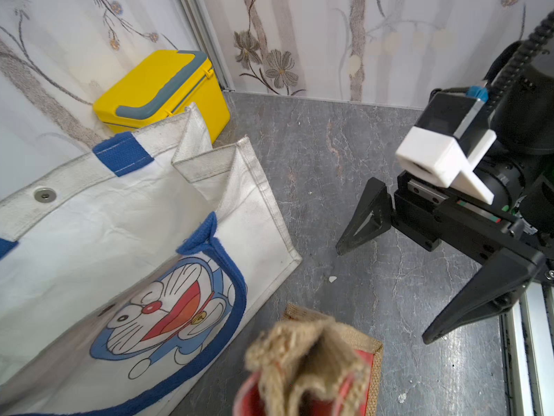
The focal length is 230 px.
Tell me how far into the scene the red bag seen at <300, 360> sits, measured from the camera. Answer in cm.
7.6cm from the camera.

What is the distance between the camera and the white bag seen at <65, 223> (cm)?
The camera is 25.7cm from the white bag seen at <65, 223>.

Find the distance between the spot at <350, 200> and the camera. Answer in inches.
Looks like 15.6in.

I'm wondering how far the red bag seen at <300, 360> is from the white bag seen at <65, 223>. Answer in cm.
Roughly 28.7cm.

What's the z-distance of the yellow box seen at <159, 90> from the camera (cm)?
About 43.2cm.

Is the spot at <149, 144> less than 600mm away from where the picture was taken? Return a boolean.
True

